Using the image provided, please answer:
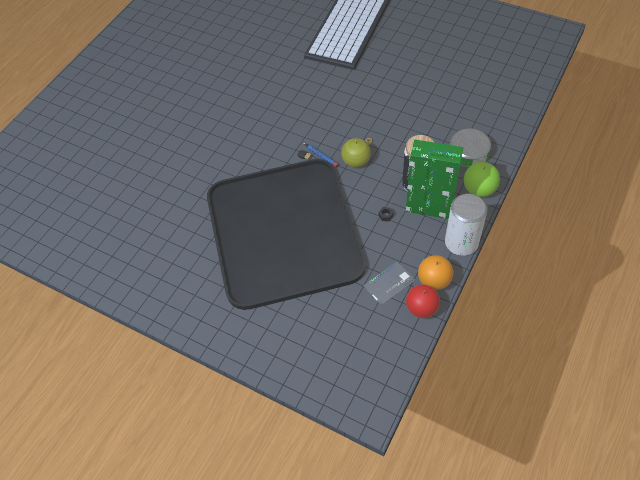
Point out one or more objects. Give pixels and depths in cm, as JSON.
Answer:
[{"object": "can", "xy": [472, 146], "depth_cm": 143.6}, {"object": "card", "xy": [389, 283], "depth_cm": 130.7}]

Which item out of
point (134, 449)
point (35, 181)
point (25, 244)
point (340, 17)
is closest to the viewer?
point (25, 244)

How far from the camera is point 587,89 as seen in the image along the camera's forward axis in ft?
8.628

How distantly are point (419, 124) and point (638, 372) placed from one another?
1.079 meters

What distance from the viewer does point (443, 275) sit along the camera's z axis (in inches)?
49.22

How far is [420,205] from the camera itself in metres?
1.366

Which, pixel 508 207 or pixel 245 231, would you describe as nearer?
pixel 245 231

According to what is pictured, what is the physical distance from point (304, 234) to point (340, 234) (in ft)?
0.239

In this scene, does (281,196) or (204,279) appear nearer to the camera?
(204,279)

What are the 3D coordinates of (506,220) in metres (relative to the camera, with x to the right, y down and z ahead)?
(0.636, -0.066, 2.322)

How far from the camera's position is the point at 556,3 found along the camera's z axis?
291.0 cm

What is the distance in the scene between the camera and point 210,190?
143.7 cm

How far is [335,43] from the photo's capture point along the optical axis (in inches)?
65.31

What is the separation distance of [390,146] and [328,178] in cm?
16.1

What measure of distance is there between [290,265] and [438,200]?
0.317 metres

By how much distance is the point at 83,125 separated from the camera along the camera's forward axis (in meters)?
1.580

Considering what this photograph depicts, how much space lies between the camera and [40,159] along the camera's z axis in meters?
1.530

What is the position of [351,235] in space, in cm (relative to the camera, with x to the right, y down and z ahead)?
(6.3, -0.9, 136.9)
